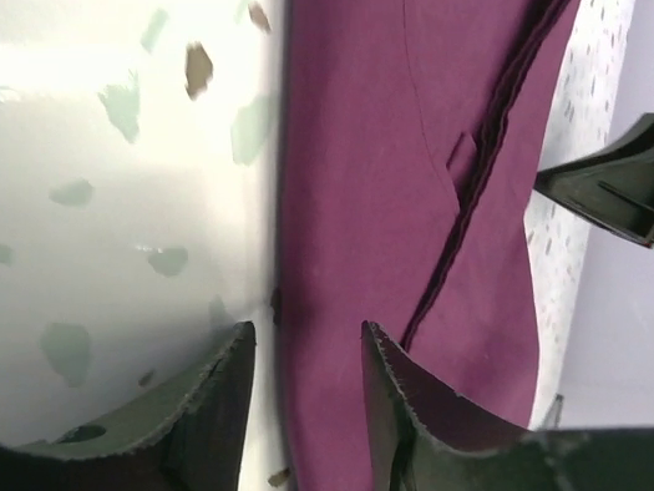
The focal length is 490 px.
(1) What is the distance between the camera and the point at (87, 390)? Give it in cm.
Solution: about 11.2 centimeters
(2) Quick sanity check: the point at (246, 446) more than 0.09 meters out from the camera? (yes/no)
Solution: yes
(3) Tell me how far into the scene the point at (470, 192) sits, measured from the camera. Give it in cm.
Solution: about 24.8 centimeters
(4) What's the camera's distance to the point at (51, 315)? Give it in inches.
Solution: about 4.0 inches
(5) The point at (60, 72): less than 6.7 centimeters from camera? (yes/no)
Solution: no
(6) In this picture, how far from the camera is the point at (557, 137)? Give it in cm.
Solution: about 43.0 centimeters
